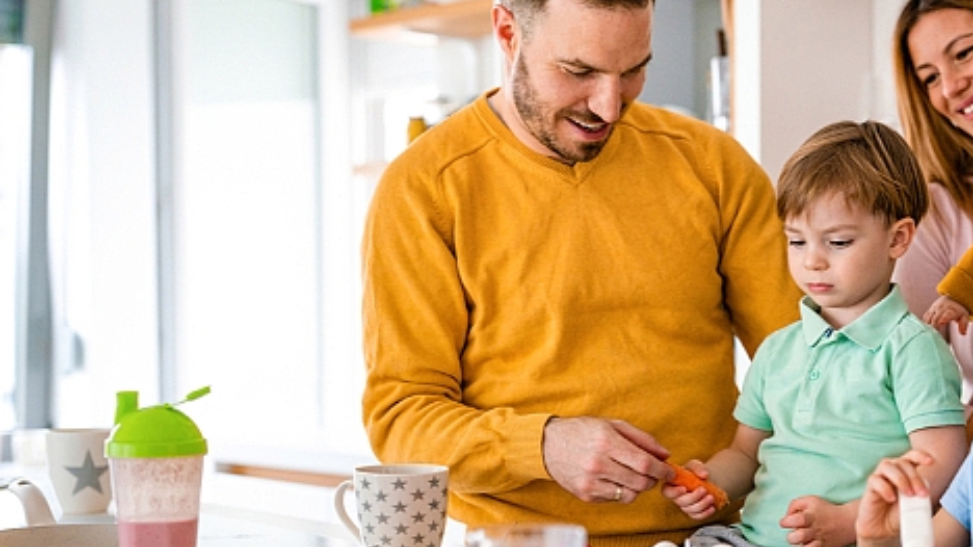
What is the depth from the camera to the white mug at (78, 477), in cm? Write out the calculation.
Edge pixels: (78, 428), (78, 516)
Actual size across the view ≈ 12.1 cm
Apparent size = 516 − 428 = 88 px
Focal length ≈ 1470 px
Depth = focal length × actual size / apparent size = 1470 × 12.1 / 88 = 202.1 cm
